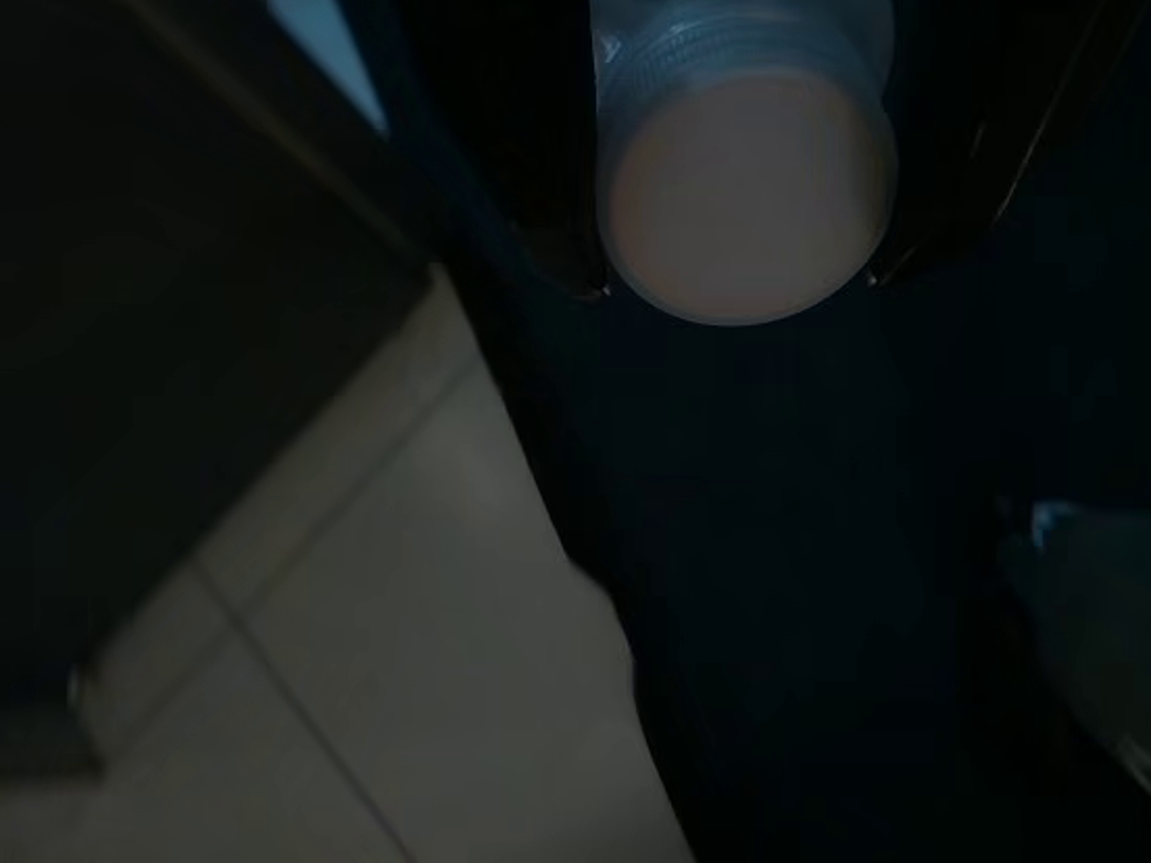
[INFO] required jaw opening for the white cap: 31 mm.
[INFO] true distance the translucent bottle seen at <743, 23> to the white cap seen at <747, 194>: 16 mm.
